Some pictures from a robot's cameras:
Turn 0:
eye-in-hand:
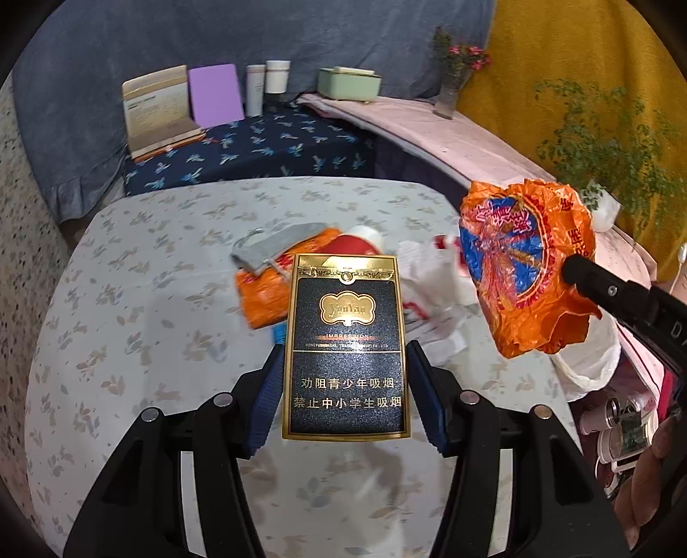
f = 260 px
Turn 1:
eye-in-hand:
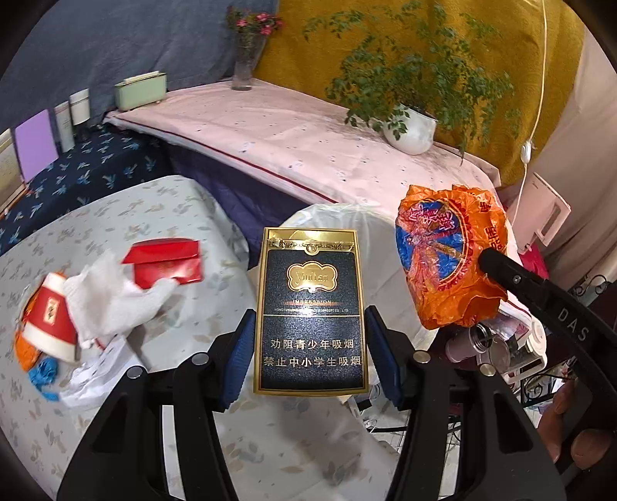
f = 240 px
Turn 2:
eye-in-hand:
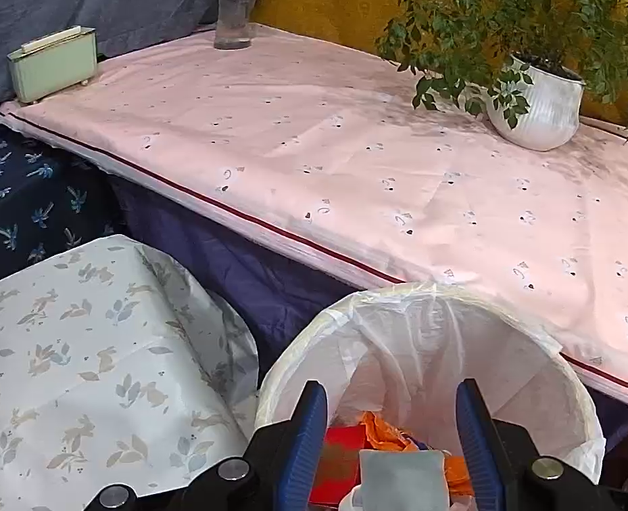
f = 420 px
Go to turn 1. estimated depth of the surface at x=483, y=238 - 0.138m
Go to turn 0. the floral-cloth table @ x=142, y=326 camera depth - 0.215m
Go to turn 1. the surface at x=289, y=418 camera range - 0.178m
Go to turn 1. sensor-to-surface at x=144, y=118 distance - 0.485m
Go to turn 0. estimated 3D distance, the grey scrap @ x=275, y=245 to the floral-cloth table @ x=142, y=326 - 0.172m
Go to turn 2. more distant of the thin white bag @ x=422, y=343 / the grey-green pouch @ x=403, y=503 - the thin white bag
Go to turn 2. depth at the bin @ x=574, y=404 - 0.259m
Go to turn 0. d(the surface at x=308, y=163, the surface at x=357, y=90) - 0.370m
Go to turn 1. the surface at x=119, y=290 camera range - 0.177m
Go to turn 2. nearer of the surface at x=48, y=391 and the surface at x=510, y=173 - the surface at x=48, y=391
